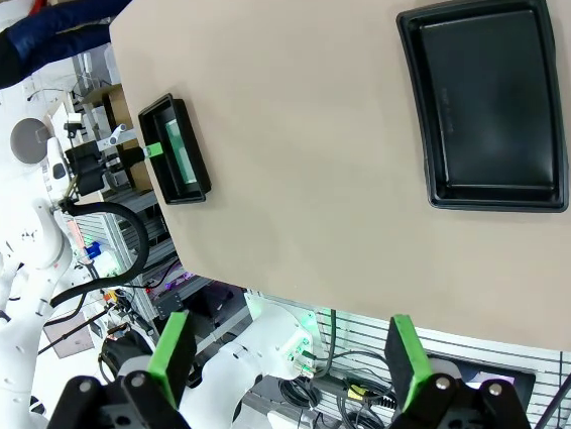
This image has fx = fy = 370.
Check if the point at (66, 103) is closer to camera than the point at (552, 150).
no
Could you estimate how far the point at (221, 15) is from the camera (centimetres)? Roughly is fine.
45 cm from the camera.
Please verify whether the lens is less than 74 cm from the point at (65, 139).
no
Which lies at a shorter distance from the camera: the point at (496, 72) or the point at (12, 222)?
The closer one is the point at (496, 72).
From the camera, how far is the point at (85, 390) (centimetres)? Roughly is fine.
It's about 8 cm away.
